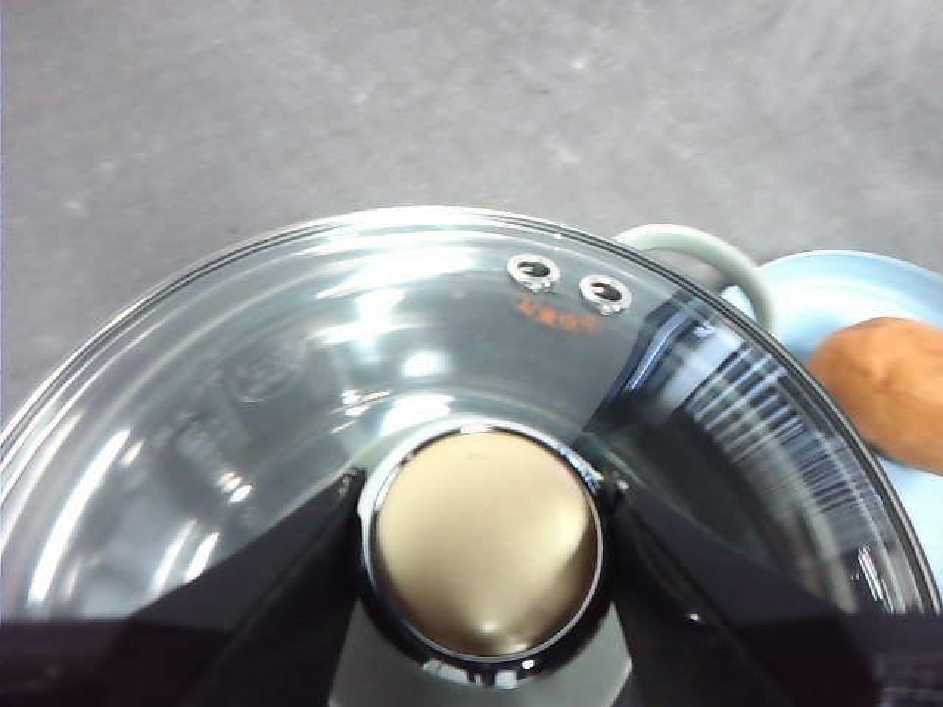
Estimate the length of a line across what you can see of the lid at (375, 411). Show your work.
True span ~ 22.7 cm
Edge pixels: (18, 415), (834, 408)
Span in the image = sqrt((834 - 18)**2 + (415 - 408)**2) = 816 px
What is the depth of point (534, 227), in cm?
21.5
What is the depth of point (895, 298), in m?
0.39
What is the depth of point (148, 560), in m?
0.18
